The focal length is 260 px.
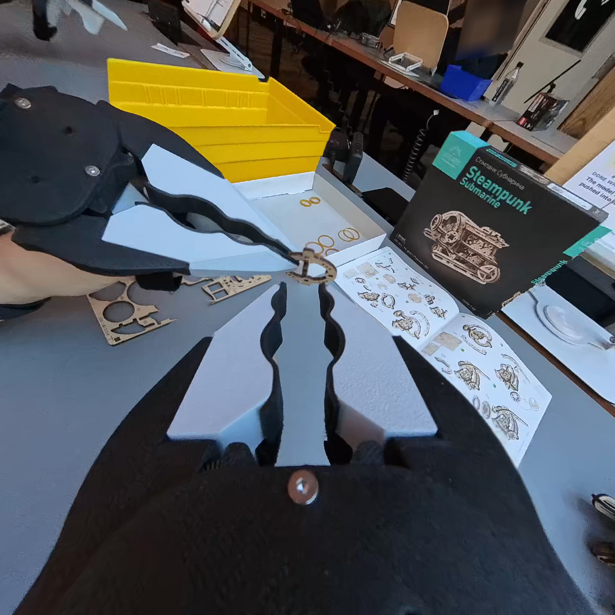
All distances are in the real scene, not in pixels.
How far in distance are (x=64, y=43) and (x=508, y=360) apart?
116.1 cm

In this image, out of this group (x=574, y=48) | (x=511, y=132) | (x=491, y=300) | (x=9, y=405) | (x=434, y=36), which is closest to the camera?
(x=9, y=405)

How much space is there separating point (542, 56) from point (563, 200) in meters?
4.364

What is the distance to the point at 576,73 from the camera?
9.248ft

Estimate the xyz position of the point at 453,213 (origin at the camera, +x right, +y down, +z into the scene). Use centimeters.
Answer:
(20.1, -13.0, 35.6)

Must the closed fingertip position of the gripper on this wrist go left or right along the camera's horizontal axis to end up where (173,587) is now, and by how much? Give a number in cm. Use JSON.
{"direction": "left", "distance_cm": 1.9}

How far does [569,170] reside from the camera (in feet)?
1.031

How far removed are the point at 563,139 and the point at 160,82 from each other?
6.629 feet

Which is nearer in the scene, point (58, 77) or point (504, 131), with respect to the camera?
point (58, 77)

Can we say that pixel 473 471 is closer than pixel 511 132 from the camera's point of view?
Yes

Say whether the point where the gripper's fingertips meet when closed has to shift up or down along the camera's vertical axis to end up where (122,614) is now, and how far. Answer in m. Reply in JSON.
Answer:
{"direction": "down", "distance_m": 0.057}

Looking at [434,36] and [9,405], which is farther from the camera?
[434,36]

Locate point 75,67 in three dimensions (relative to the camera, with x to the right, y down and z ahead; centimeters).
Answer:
(-51.1, -53.0, 56.9)

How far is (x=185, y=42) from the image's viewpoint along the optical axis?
937mm

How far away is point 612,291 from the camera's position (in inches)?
37.08

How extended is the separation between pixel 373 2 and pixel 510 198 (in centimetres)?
334.5

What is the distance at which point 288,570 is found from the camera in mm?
40

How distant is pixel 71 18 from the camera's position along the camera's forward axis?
29.62 inches

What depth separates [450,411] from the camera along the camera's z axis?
0.069 m

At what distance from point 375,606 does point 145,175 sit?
0.618 ft

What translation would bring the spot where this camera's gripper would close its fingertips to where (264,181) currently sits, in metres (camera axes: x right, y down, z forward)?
(-0.067, -0.189, 0.261)

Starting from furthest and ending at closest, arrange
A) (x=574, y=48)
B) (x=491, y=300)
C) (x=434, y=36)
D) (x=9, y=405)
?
1. (x=574, y=48)
2. (x=434, y=36)
3. (x=491, y=300)
4. (x=9, y=405)

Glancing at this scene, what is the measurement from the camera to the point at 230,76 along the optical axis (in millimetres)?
468

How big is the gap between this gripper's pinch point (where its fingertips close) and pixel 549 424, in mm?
358

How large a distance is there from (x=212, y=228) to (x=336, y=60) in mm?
2425

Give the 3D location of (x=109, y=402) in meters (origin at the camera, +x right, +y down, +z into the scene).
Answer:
(-0.163, 0.078, 0.213)

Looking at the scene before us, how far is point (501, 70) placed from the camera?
9.875 ft
